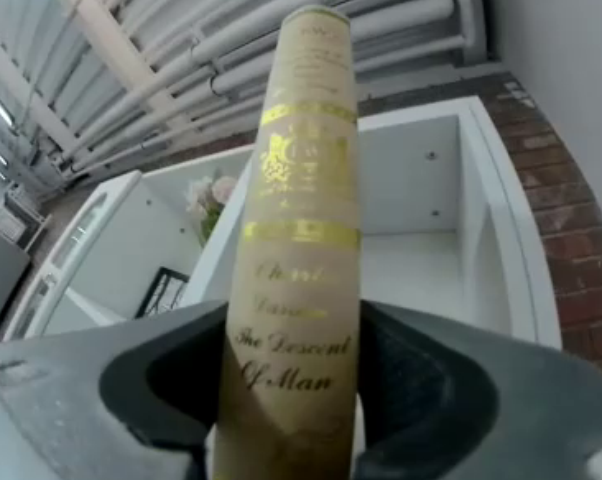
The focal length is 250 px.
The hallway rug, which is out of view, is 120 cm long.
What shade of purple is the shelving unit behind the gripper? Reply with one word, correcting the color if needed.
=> White
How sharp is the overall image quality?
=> Somewhat soft and blurry
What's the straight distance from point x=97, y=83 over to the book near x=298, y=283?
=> Close to 2.720 m.
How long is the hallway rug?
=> The hallway rug is 120 cm long.
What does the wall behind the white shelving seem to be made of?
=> Reddish-brown brick
